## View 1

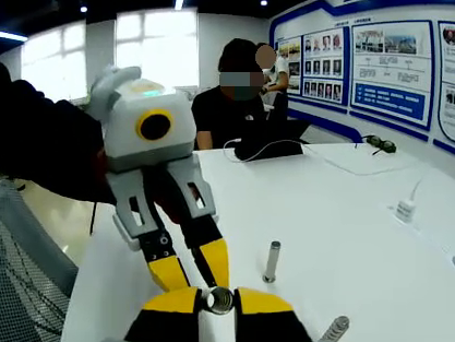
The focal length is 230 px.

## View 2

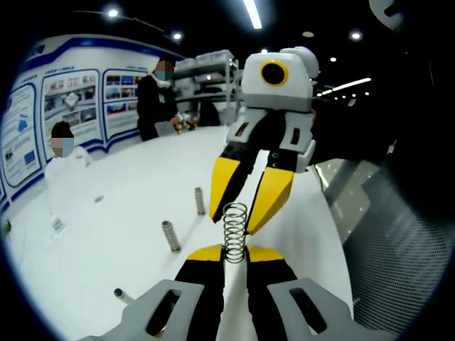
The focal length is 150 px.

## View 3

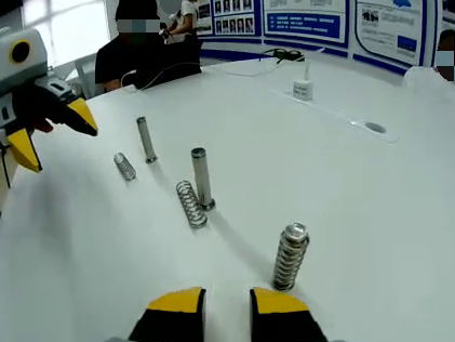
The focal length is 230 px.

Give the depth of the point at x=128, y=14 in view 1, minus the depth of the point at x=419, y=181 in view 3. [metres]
3.25 m

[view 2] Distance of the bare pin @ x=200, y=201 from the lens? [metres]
0.27 m

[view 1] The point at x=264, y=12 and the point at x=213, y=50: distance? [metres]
1.46 m

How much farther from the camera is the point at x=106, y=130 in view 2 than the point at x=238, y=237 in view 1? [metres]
1.21 m

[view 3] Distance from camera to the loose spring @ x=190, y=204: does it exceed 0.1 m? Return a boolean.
true

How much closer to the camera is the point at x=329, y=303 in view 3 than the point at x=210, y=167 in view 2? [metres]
0.40 m

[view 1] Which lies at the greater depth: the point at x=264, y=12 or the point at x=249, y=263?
the point at x=264, y=12

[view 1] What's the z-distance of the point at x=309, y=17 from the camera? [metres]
2.89 m

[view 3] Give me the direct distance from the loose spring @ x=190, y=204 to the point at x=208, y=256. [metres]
0.05 m

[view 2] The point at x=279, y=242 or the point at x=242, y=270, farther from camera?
the point at x=279, y=242

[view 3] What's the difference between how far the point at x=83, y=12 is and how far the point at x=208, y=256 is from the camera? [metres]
2.63 m

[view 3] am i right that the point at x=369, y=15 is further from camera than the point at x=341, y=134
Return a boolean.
true

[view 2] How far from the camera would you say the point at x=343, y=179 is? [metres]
0.30 m

